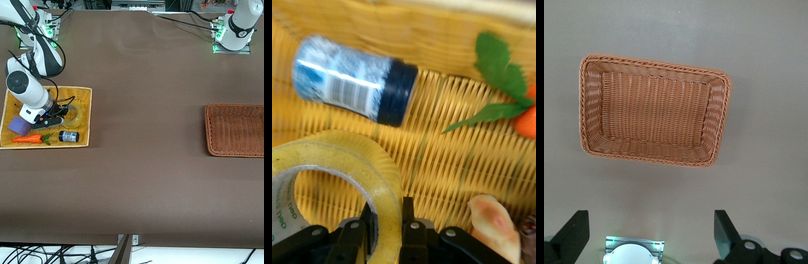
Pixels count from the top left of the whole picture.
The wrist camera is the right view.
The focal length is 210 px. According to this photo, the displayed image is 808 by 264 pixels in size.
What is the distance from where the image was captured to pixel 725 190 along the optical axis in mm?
656

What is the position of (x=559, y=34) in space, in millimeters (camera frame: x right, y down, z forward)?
(-275, -228, 487)

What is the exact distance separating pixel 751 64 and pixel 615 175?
475 millimetres

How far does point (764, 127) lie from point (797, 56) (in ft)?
0.63

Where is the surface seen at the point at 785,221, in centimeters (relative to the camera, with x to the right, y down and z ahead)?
(36.0, 29.4, 71.0)

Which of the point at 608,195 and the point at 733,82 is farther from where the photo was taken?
the point at 608,195

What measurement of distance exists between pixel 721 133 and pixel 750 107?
4.87 inches

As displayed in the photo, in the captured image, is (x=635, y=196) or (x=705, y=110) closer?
(x=705, y=110)

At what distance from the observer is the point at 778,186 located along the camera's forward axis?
0.66 metres

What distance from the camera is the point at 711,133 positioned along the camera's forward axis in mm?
549

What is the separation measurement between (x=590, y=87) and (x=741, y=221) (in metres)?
0.61

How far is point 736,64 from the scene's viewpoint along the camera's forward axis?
0.54 meters

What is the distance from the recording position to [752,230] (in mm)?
713

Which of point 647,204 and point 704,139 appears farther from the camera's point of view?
point 647,204

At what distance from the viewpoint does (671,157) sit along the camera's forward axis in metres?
0.55

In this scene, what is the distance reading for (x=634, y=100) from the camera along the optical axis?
1.774ft

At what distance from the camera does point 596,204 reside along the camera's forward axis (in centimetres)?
64.1
